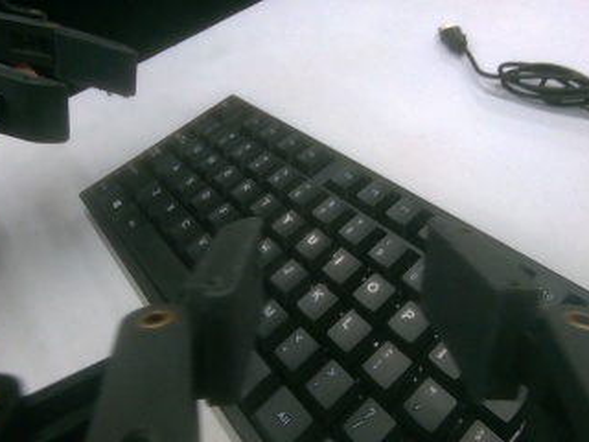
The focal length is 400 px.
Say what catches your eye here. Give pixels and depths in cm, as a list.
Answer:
- black keyboard [304,212]: 20.2 cm

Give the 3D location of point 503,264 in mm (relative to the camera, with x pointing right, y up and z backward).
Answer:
(41, -8, -76)

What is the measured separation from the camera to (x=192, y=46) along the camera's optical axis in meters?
0.414

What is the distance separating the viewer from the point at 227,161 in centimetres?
24.7

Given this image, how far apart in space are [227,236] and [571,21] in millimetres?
353

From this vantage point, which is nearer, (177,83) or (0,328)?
(0,328)

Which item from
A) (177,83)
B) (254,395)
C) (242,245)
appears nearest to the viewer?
(242,245)

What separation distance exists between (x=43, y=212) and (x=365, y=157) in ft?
0.733

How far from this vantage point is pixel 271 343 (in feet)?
0.525

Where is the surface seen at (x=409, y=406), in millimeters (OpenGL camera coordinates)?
(38, -61, -131)

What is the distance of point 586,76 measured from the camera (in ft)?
0.845

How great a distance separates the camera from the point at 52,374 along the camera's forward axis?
19.4cm

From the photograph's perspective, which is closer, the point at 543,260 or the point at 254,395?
the point at 254,395

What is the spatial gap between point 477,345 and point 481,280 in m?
0.012

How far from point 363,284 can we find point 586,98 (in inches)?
7.24

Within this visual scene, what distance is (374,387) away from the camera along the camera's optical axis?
0.139 metres

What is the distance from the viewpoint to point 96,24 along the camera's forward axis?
0.433 m

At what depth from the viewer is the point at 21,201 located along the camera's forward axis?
0.294 metres
